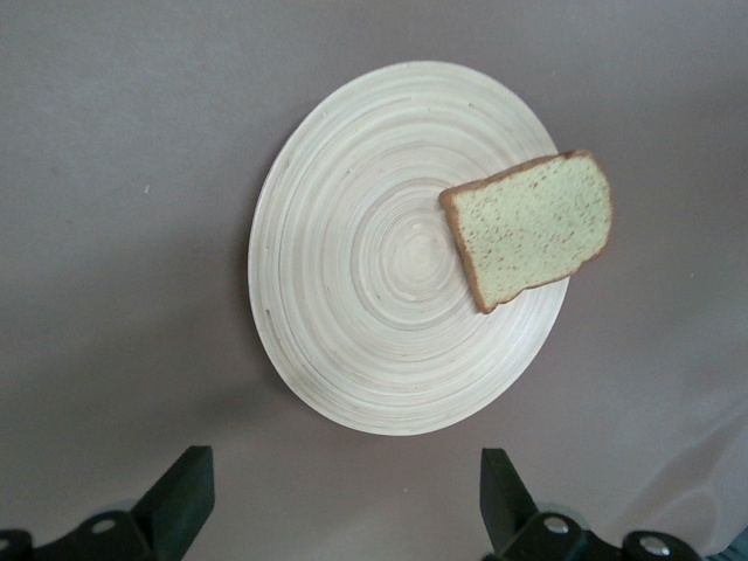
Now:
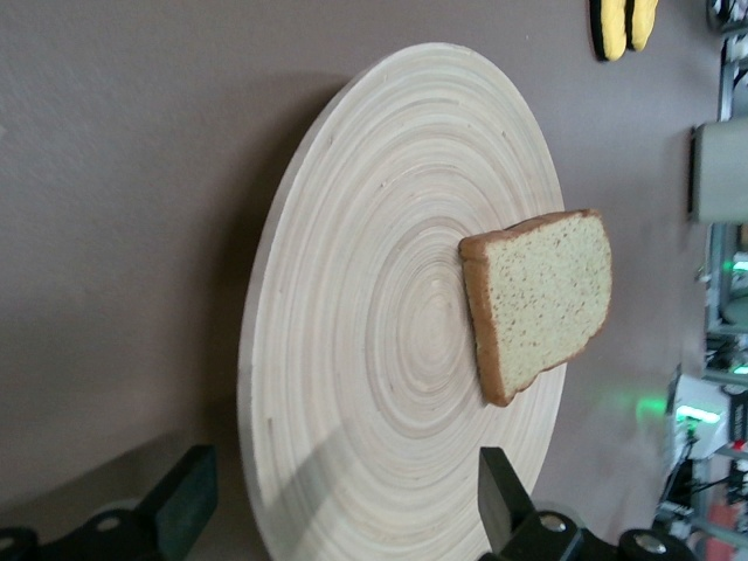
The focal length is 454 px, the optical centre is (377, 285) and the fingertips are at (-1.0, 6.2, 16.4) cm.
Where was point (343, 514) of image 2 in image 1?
[334, 366]
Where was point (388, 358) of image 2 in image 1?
[373, 278]
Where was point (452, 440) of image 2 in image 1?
[442, 334]
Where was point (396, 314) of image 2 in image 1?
[378, 250]
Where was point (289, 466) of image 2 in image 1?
[286, 335]
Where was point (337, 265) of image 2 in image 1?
[316, 226]
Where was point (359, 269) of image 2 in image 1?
[338, 225]
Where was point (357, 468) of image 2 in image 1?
[348, 342]
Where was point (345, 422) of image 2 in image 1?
[336, 315]
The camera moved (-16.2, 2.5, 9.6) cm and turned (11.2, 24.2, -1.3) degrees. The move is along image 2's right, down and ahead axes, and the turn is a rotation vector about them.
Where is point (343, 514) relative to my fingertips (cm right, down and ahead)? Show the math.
In image 1: (334, 366)
Lens distortion: small
Corrected for the turn = (334, 366) rotated by (-11.2, -24.2, 1.3) degrees = (105, 480)
Disparity in x = 105 − 343 = -238 px
Pixels from centre = 105 − 377 = -272 px
Depth = (focal length × move right − pixels from centre × move ahead) ÷ disparity = (454 × (-16.2) − (-272) × 9.6) ÷ (-238) = (-7354.8 − (-2611.2)) ÷ (-238) = -4743.6 ÷ (-238) = 19.9 cm
Right of the camera = (x − centre x) × depth ÷ focal length = (343 − 377) × 19.9 ÷ 454 = -1.5 cm
Down from the camera = (y − centre y) × depth ÷ focal length = (514 − 285) × 19.9 ÷ 454 = 10.0 cm
Offset = (right, down, depth) − fingertips = (-1.5, 10.0, 19.9) − (-1.0, 6.2, 16.4) = (-0.5, 3.8, 3.5) cm
Between the fingers? no
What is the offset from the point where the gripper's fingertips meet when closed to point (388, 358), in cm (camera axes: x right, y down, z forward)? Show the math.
In image 1: (373, 278)
Lens distortion: small
Corrected for the turn = (373, 278) rotated by (-11.2, -24.2, 1.3) degrees = (165, 370)
Disparity in x = 165 − 388 = -223 px
Pixels from centre = 165 − 377 = -212 px
Depth = (focal length × move right − pixels from centre × move ahead) ÷ disparity = (454 × (-16.2) − (-212) × 9.6) ÷ (-223) = (-7354.8 − (-2035.2)) ÷ (-223) = -5319.6 ÷ (-223) = 23.9 cm
Right of the camera = (x − centre x) × depth ÷ focal length = (388 − 377) × 23.9 ÷ 454 = 0.6 cm
Down from the camera = (y − centre y) × depth ÷ focal length = (358 − 285) × 23.9 ÷ 454 = 3.8 cm
Offset = (right, down, depth) − fingertips = (0.6, 3.8, 23.9) − (-1.0, 6.2, 16.4) = (1.6, -2.4, 7.5) cm
Between the fingers? no
